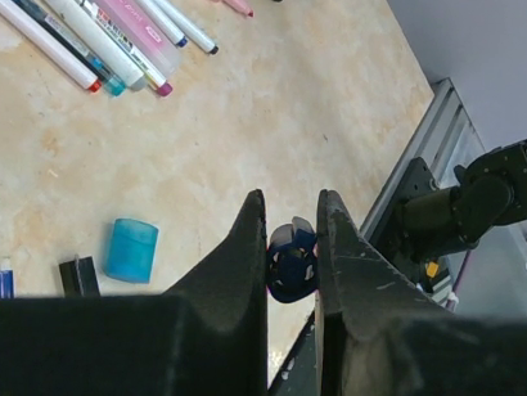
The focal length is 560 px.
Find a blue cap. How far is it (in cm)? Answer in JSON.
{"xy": [127, 262], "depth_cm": 29.7}
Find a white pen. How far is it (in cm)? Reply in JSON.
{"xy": [196, 34], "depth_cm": 40.2}
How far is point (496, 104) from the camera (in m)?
0.80
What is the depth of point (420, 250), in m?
0.54
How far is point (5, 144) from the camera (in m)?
0.28
